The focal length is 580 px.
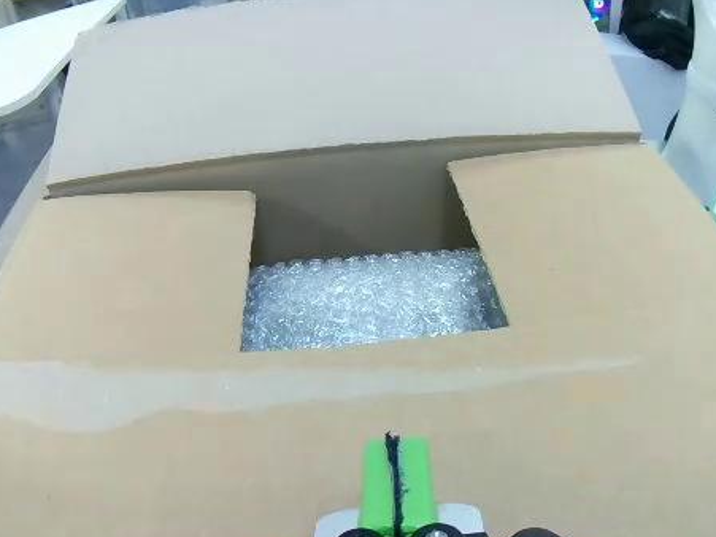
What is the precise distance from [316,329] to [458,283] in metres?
0.067

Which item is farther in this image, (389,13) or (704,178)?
(704,178)

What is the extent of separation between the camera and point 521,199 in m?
0.262

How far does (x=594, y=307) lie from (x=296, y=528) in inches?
5.38

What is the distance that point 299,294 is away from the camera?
0.824ft

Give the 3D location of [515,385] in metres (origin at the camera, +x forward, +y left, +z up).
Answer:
(0.183, -0.052, -0.038)

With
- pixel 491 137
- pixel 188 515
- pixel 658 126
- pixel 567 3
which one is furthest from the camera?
pixel 658 126

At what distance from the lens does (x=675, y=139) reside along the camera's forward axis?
65.3cm

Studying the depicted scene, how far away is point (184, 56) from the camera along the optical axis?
31.2cm

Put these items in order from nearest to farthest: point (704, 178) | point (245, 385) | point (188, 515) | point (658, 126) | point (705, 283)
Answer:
point (188, 515) < point (245, 385) < point (705, 283) < point (704, 178) < point (658, 126)

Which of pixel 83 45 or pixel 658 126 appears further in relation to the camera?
pixel 658 126

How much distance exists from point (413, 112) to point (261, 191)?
0.298 feet

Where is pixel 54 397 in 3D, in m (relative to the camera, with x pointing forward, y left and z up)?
(0.183, 0.109, -0.045)

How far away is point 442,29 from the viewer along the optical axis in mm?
321

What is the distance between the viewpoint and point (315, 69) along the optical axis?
0.307m

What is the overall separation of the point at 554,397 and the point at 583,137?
7.02 inches

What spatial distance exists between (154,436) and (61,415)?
39 millimetres

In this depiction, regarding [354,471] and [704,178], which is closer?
[354,471]

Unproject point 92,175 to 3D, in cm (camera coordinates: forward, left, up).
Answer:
(28.2, 14.0, 5.1)

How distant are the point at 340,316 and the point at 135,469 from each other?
10.8 cm

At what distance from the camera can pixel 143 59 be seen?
12.27 inches

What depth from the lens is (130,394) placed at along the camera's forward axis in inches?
7.27

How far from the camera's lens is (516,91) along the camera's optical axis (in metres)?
0.305
